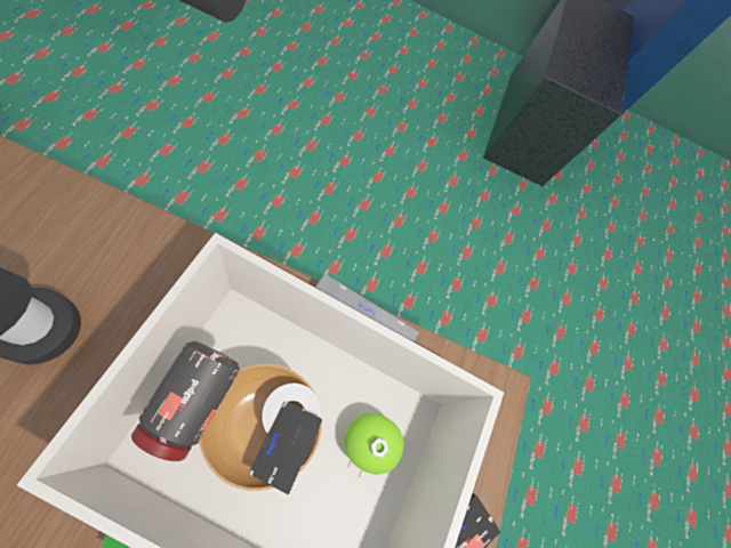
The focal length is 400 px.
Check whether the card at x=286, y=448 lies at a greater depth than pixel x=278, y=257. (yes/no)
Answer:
No
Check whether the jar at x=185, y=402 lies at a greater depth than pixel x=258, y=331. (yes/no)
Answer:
No
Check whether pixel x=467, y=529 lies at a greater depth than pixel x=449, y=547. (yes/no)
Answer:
Yes
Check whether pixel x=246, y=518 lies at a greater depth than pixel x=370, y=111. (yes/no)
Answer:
No
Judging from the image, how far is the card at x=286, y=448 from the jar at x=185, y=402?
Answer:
About 12.4 centimeters
